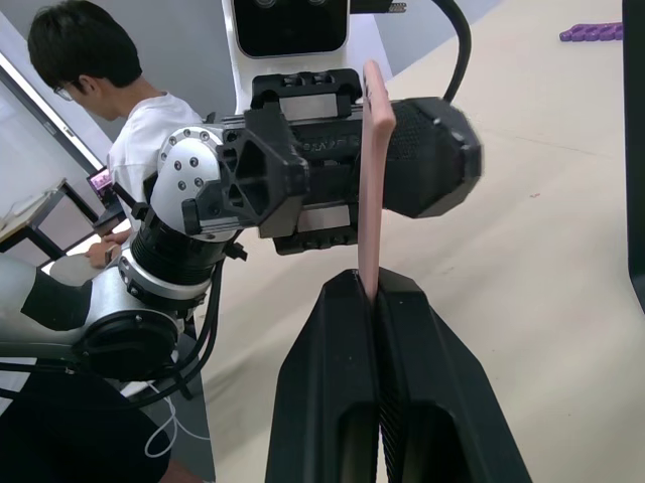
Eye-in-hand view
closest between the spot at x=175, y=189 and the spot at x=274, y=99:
The spot at x=274, y=99
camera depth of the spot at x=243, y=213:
4.9 inches
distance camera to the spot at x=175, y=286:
10.9 inches
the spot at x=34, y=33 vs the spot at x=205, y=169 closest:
The spot at x=205, y=169
